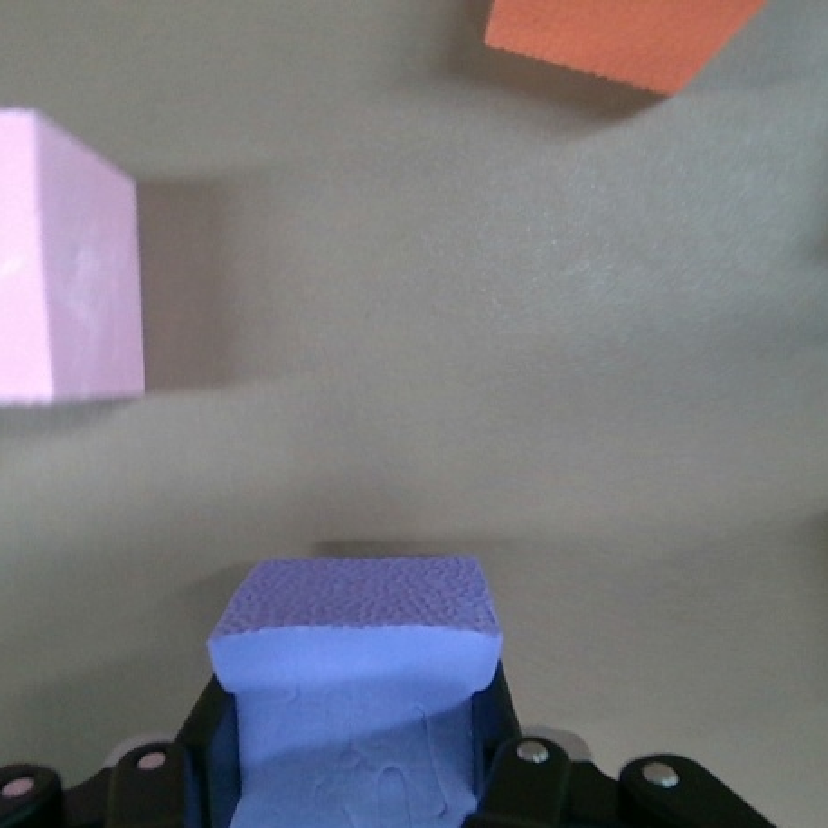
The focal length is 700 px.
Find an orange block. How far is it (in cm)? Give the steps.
Location: (644, 44)
Edge pixels: (496, 47), (720, 47)
Size in pixels = 720 − 496 = 224 px
Physical size ≈ 6.3 cm
Distance from the camera = focal length × physical size ÷ size in pixels = 700 × 6.3 ÷ 224 = 19.7 cm
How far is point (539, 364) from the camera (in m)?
0.214
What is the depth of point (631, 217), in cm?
21.2
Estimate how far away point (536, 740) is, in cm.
11.7
